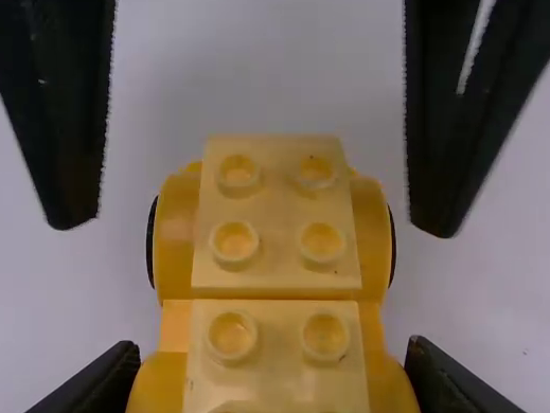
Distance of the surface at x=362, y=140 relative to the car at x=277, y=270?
approx. 0.088 m
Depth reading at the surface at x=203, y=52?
approx. 0.179 m
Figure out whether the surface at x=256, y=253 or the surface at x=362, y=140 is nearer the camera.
the surface at x=256, y=253
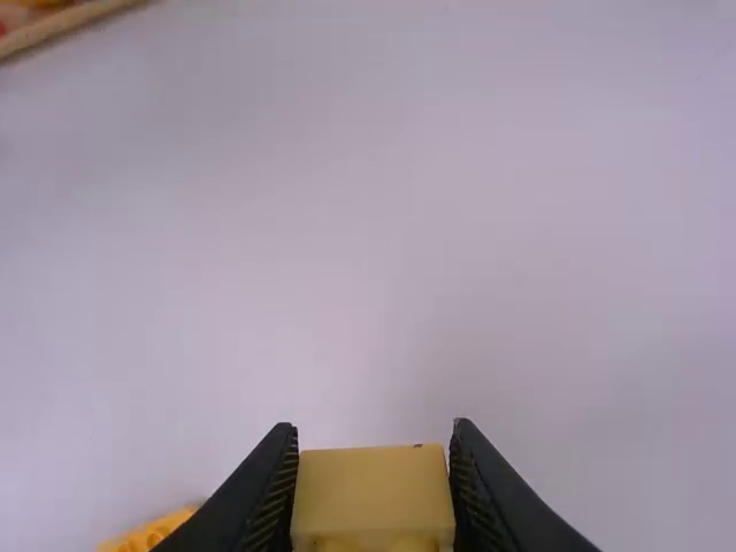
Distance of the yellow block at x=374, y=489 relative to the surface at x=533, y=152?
approx. 0.212 m
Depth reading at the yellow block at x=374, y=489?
approx. 0.088 m
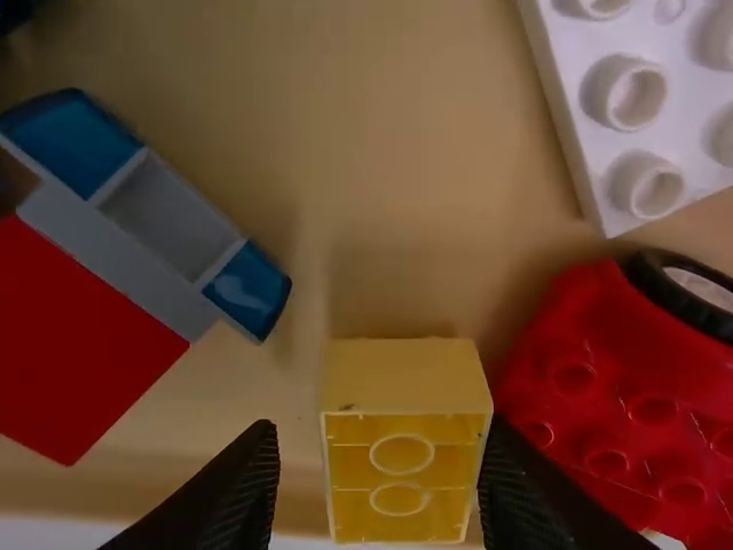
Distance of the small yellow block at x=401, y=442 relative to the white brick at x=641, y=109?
approx. 0.072 m
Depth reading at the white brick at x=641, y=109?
approx. 0.066 m
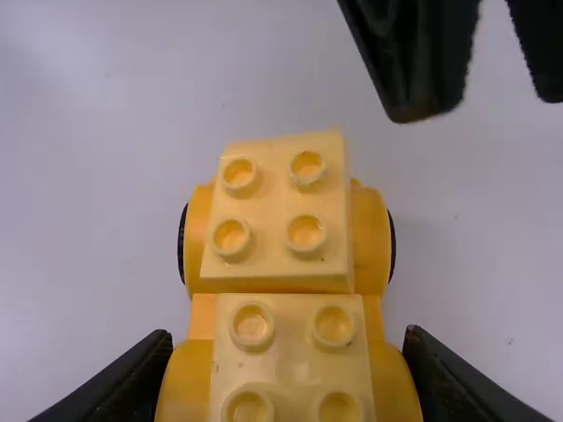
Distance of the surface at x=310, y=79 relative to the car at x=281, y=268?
approx. 0.129 m
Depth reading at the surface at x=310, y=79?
approx. 0.179 m
